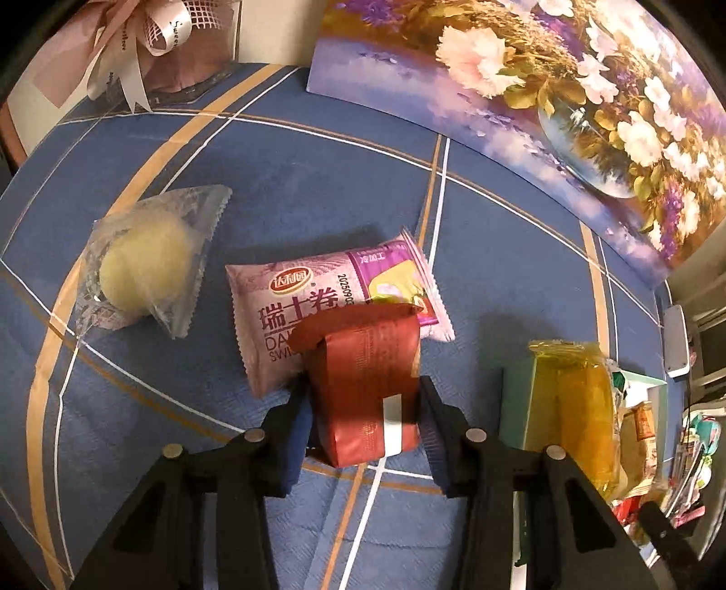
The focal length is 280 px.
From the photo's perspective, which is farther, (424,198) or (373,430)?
(424,198)

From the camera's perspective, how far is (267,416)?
0.280ft

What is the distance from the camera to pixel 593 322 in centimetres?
20.2

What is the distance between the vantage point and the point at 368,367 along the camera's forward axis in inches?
3.79

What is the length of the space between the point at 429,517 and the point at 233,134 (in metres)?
0.31

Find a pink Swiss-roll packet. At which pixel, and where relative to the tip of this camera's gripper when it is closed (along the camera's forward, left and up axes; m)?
(318, 300), offset (-0.015, 0.018, 0.040)

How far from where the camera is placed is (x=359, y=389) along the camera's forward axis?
97 millimetres

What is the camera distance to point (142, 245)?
0.10m

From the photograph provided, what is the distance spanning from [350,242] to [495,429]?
148 mm

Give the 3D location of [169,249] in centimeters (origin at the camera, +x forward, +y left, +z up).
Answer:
(10.2, 8.7, 2.8)

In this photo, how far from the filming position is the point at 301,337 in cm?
10.0

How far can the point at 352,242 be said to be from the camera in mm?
170

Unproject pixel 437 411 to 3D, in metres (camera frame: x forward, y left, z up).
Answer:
(0.090, -0.026, -0.035)

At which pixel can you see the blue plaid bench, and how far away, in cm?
(136, 386), 11.2 cm

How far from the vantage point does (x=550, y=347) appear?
131 mm

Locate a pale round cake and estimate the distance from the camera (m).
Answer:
(145,268), 0.096 m

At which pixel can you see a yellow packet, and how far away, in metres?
(585, 427), 0.095 metres

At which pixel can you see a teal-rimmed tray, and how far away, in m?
(514, 404), 0.138 m

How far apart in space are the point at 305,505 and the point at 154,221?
0.16m

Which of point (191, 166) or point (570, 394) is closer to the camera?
point (570, 394)

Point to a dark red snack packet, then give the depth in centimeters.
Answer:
(363, 386), 9.7 centimeters

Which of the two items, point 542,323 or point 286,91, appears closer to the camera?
point 542,323

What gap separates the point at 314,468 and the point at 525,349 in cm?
15.6
